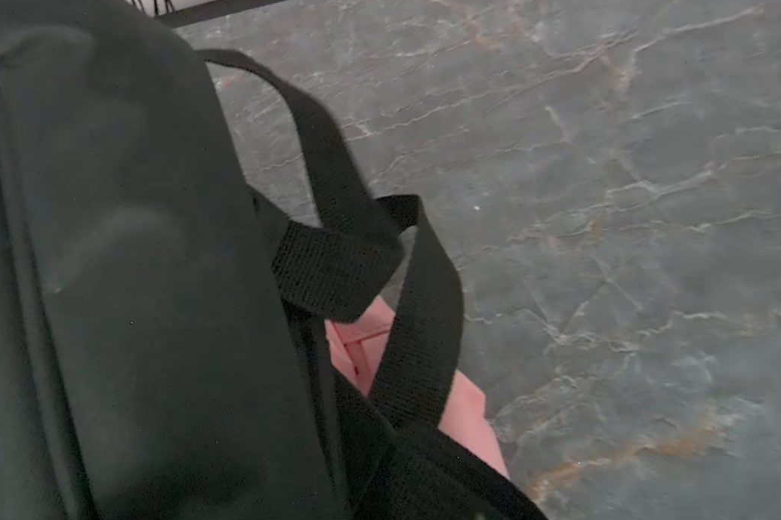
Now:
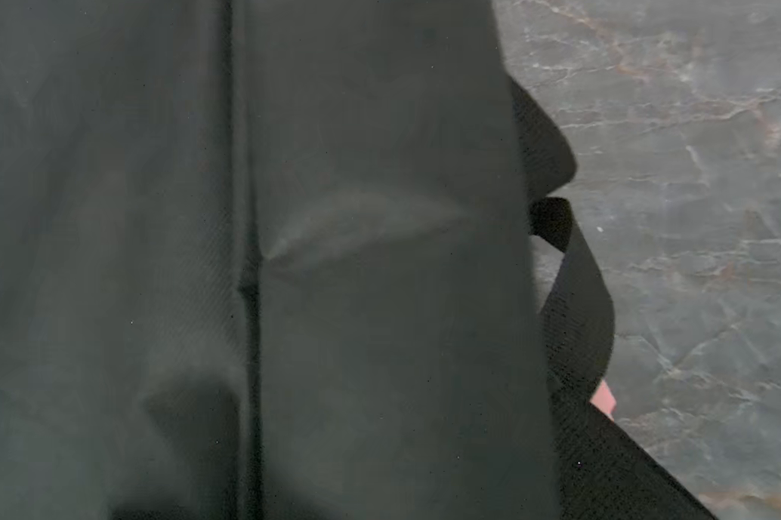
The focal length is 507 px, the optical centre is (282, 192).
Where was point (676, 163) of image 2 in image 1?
[538, 126]
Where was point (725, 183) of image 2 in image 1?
[584, 137]
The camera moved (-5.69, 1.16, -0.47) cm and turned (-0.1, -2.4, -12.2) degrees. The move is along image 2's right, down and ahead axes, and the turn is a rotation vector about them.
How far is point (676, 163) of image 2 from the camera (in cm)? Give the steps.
In image 1: (538, 126)
Lens distortion: small
Corrected for the turn = (538, 126) rotated by (0.1, 2.4, 12.2) degrees = (574, 183)
Shift in x = 574 - 676 = -102 px
Pixels from centre = 574 - 282 = 292 px
Depth = (focal length * move right - pixels from centre * move ahead) / shift = (507 * (-5.69) - 292 * (-0.47)) / (-102) = (-2884.83 - (-137.24)) / (-102) = -2747.59 / (-102) = 26.9 cm
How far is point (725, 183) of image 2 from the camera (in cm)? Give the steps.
In image 1: (584, 137)
Lens distortion: small
Corrected for the turn = (584, 137) rotated by (0.1, 2.4, 12.2) degrees = (619, 204)
Shift in x = 619 - 725 = -106 px
Pixels from centre = 619 - 282 = 337 px
Depth = (focal length * move right - pixels from centre * move ahead) / shift = (507 * (-5.69) - 337 * (-0.47)) / (-106) = (-2884.83 - (-158.39)) / (-106) = -2726.44 / (-106) = 25.7 cm
